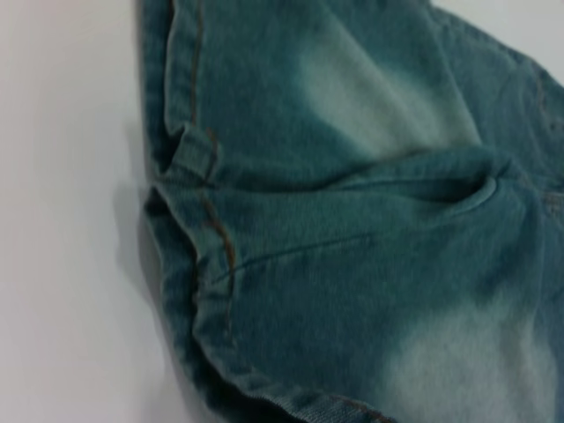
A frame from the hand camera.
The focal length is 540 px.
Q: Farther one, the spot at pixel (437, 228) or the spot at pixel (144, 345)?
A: spot at pixel (437, 228)
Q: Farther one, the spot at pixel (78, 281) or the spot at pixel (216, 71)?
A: spot at pixel (216, 71)
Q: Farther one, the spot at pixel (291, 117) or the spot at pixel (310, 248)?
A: spot at pixel (291, 117)
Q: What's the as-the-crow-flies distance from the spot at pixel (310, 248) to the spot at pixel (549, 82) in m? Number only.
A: 0.379
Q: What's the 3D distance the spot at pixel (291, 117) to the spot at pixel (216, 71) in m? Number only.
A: 0.045
